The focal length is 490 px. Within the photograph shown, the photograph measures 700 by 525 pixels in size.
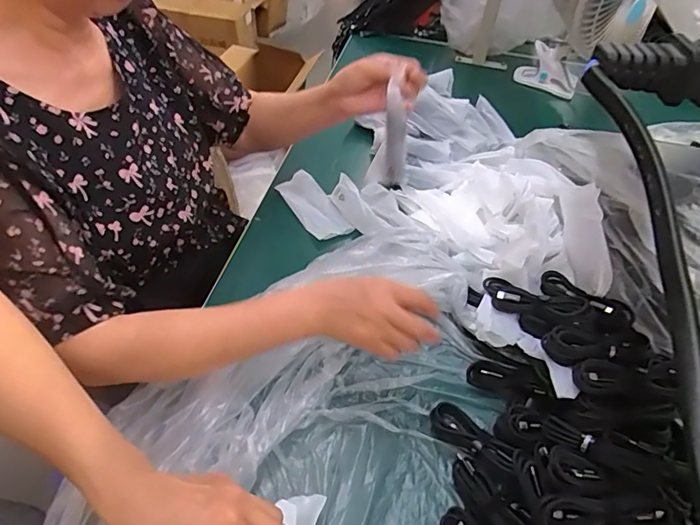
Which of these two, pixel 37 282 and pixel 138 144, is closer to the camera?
pixel 37 282

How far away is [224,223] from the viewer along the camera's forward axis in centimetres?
77.9

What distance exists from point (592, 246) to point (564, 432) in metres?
0.223

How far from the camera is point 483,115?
88.2 centimetres

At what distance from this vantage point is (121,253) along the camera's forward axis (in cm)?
56.5

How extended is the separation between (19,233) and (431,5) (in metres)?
0.904

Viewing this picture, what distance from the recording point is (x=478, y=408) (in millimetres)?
547

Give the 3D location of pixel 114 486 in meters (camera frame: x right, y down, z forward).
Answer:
(-0.152, 0.144, 0.318)

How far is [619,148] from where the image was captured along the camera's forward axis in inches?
22.35

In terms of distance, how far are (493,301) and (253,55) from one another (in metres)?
1.629

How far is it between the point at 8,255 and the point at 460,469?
461 millimetres

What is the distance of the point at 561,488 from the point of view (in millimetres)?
415

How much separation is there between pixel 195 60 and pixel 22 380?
470 mm

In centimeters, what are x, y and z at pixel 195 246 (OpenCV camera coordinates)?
(-22.4, -2.3, 71.7)

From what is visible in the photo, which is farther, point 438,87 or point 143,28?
point 438,87

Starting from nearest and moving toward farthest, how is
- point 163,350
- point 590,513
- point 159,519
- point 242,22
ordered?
point 159,519 → point 590,513 → point 163,350 → point 242,22

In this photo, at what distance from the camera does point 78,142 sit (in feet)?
1.625

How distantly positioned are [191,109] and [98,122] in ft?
0.519

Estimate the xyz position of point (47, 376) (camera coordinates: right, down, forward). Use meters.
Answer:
(-0.201, 0.076, 0.327)

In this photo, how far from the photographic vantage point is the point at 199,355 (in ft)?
1.542

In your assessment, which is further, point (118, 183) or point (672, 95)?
point (118, 183)

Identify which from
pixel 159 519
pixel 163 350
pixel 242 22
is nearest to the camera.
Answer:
pixel 159 519

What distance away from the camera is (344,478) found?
0.494 metres
